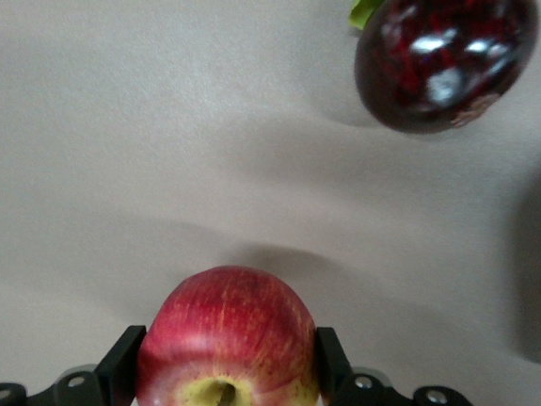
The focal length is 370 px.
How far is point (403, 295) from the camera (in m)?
0.195
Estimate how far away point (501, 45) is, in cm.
12.2
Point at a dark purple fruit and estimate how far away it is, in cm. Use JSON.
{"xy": [443, 50], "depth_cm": 12.2}
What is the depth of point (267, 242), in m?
0.200
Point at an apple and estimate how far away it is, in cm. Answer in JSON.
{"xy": [228, 370], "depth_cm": 11.9}
